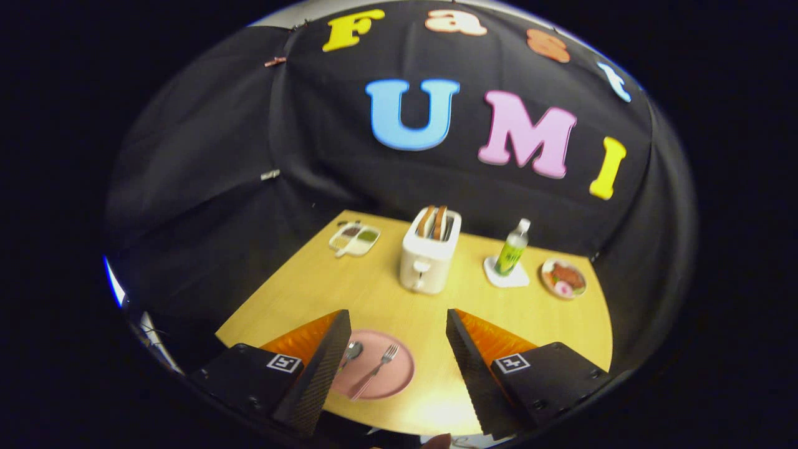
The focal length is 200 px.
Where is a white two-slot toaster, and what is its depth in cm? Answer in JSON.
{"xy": [430, 257], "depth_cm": 44.8}
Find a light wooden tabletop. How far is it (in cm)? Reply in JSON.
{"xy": [299, 293], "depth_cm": 50.3}
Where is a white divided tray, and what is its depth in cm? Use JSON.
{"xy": [355, 239], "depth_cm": 73.6}
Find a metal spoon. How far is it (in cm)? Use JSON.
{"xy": [351, 353], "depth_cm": 35.2}
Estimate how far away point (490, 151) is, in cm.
61.5
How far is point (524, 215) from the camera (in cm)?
71.2
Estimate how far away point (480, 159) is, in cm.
64.4
